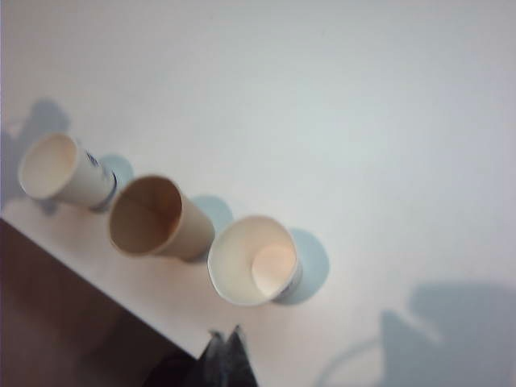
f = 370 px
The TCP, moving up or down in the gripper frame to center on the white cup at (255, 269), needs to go 18.2 centimeters down.
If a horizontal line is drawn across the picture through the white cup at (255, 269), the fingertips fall below it.
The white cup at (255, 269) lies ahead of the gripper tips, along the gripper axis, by 21.6 centimeters.
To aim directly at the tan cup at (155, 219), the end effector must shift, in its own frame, down.
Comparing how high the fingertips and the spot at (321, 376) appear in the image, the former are higher.
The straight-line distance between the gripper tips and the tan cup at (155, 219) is 30.5 centimeters.
